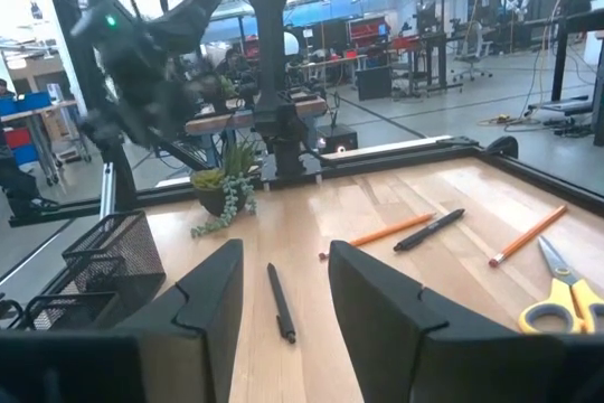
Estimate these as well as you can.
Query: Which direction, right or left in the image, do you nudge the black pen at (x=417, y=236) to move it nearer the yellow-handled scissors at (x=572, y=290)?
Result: Right
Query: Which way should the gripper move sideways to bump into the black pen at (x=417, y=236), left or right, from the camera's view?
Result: Right
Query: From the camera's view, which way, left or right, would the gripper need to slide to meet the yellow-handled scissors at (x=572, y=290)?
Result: Right
